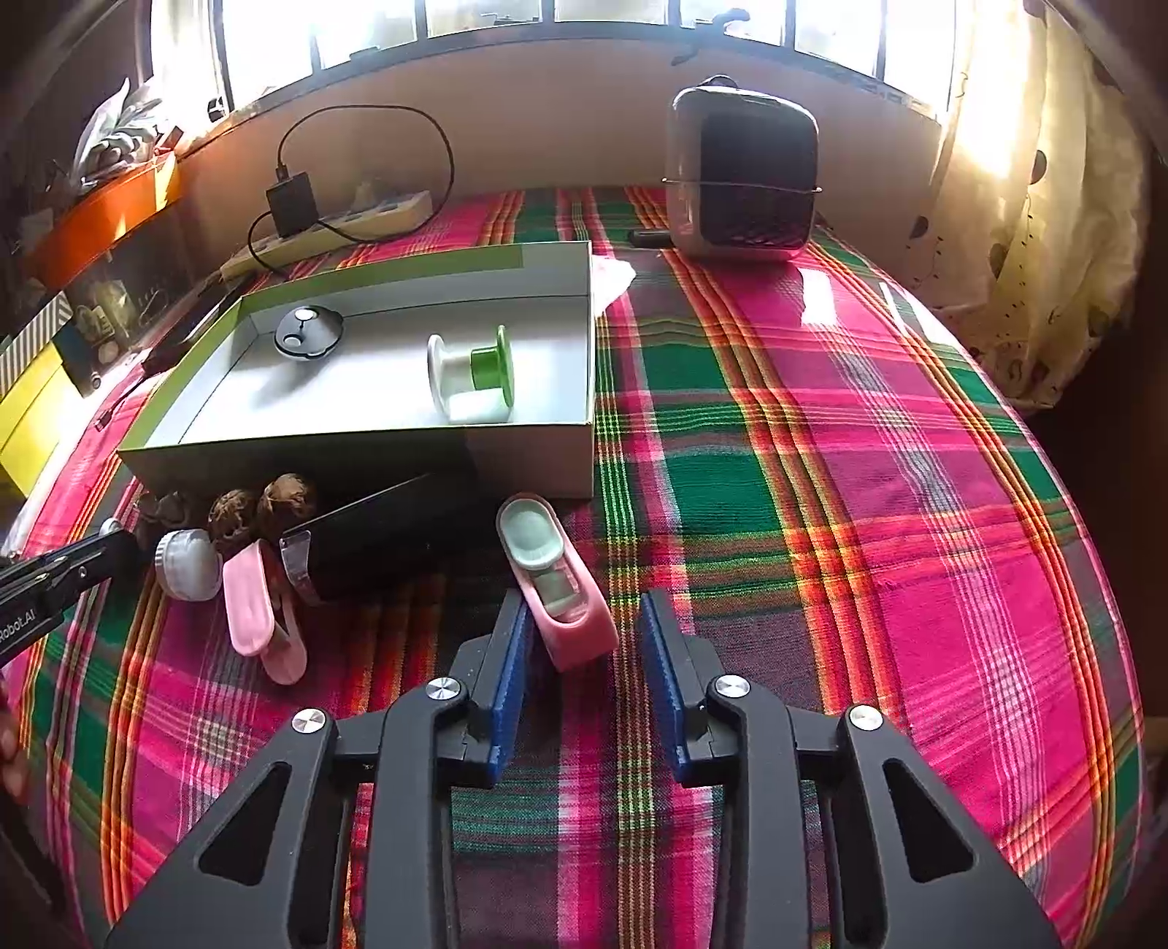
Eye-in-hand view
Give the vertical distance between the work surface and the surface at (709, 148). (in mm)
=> 88
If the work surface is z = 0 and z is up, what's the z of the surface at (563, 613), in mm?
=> 19
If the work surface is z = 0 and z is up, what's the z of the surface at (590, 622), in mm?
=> 19
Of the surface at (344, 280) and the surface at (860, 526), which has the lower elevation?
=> surface at (860, 526)
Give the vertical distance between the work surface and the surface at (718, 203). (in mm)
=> 50
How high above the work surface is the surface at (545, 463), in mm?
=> 20
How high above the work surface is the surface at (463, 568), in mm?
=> 0
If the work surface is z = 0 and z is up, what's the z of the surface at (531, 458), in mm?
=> 22
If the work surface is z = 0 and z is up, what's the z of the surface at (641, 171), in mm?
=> 21
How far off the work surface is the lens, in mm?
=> 124
